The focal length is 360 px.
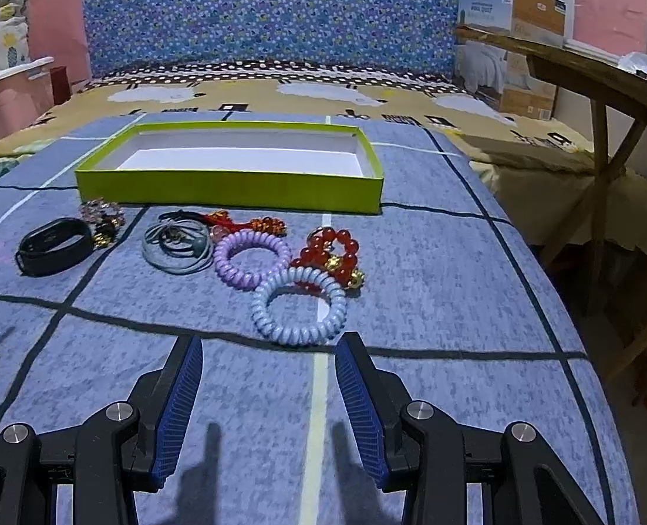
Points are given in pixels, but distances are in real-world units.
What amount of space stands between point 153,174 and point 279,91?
863 millimetres

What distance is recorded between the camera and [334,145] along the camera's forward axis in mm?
412

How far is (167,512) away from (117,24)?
68.46 inches

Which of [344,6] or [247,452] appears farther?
[344,6]

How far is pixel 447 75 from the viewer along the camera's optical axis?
143.0 cm

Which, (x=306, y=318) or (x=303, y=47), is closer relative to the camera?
(x=306, y=318)

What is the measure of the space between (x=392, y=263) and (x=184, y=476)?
0.615 ft

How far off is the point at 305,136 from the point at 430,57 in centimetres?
134.4

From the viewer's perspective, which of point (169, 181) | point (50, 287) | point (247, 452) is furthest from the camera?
point (169, 181)

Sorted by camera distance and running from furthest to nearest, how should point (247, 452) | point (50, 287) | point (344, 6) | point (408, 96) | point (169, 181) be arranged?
1. point (344, 6)
2. point (408, 96)
3. point (169, 181)
4. point (50, 287)
5. point (247, 452)

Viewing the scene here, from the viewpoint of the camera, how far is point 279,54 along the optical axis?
1338mm

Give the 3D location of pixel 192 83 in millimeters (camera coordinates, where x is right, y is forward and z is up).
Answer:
(-432, 1076, 620)

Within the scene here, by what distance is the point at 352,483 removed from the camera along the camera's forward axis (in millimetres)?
129

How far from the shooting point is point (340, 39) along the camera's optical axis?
4.333 ft

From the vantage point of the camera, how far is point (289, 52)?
4.395ft

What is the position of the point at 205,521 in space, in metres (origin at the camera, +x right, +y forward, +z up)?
(-0.040, 0.107, -0.100)

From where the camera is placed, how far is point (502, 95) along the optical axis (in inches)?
43.76

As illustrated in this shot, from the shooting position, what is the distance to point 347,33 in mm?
1307

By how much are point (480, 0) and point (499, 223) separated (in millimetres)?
1308

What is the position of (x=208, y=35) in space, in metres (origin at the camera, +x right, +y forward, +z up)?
(-0.448, 1.246, 0.958)

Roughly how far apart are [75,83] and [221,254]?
5.440 ft

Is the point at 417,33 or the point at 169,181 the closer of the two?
the point at 169,181

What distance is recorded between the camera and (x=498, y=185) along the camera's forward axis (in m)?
0.66
